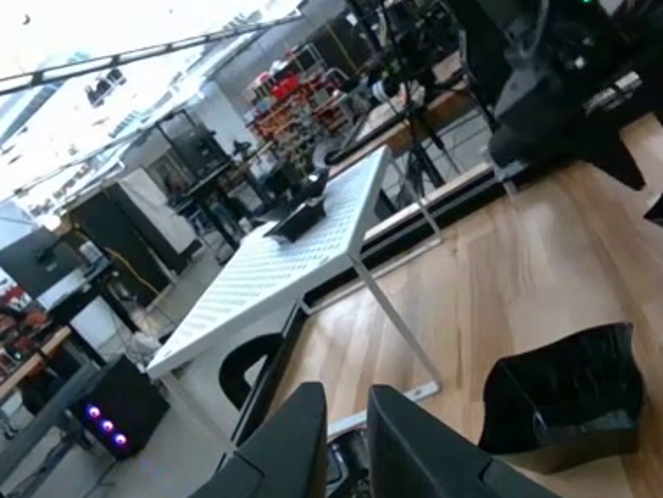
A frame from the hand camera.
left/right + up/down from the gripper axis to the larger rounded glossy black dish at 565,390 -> 0.150 m to the right, then 0.105 m down.
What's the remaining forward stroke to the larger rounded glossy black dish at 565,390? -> 0.213 m.
